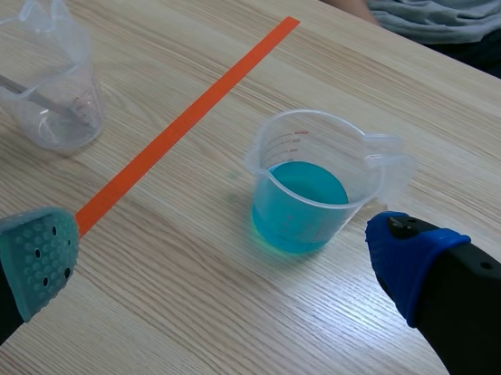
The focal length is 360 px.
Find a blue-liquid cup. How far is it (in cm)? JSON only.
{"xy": [317, 167], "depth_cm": 30.8}
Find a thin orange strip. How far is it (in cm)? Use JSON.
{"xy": [93, 210], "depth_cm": 30.8}
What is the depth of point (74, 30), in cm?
29.9
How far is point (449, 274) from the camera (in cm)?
8.0
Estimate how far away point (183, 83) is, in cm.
39.3
